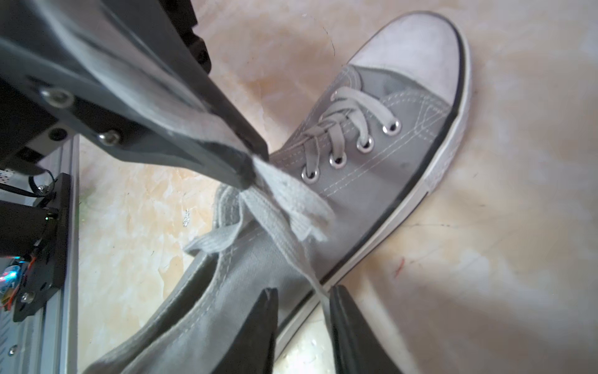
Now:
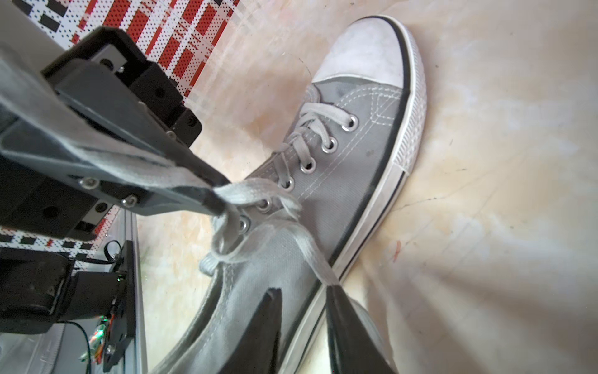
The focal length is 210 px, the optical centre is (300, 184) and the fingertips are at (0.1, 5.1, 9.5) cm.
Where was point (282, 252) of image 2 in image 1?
[291, 249]
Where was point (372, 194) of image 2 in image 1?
[395, 208]
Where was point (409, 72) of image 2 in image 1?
[461, 91]
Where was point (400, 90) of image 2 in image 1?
[449, 108]
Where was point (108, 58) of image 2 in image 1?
out of view
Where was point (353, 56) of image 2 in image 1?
[409, 52]
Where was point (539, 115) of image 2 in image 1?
[564, 174]
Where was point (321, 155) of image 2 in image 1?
[353, 152]
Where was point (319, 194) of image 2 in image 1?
[344, 195]
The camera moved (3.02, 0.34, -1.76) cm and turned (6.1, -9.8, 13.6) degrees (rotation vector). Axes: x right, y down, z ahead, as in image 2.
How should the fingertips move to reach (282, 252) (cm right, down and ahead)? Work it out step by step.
In image 1: (291, 249)
Lens distortion: small
Without the rotation = (291, 249) rotated by (-6.1, 9.8, -13.6) degrees = (346, 271)
Parallax in x = 346 - 282 = 64 px
Pixels from centre = 346 - 300 = 46 px
Depth = (focal length * move right - pixels from centre * move ahead) / parallax = (210 * 3.02 - 46 * (-1.76)) / 64 = (634.2 - (-80.96)) / 64 = 715.16 / 64 = 11.2 cm
Right of the camera ≈ -0.9 cm
Down from the camera ≈ 3.4 cm
Offset = (right, down, depth) - fingertips = (-0.9, 3.4, 11.2) - (0.1, 5.1, 9.5) = (-1.0, -1.7, 1.7) cm
Between the fingers? no
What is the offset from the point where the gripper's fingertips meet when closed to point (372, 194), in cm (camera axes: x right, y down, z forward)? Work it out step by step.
In image 1: (395, 208)
Lens distortion: small
Without the rotation = (395, 208) rotated by (-6.1, 9.8, -13.6) degrees = (450, 204)
Parallax in x = 450 - 372 = 78 px
Pixels from centre = 450 - 300 = 150 px
Depth = (focal length * move right - pixels from centre * move ahead) / parallax = (210 * 3.02 - 150 * (-1.76)) / 78 = (634.2 - (-264)) / 78 = 898.2 / 78 = 11.5 cm
Right of the camera = (x - centre x) * depth / focal length = (372 - 300) * 11.5 / 210 = 3.9 cm
Down from the camera = (y - centre y) * depth / focal length = (194 - 184) * 11.5 / 210 = 0.5 cm
Offset = (right, down, depth) - fingertips = (3.9, 0.5, 11.5) - (0.1, 5.1, 9.5) = (3.8, -4.6, 2.0) cm
Between the fingers? no
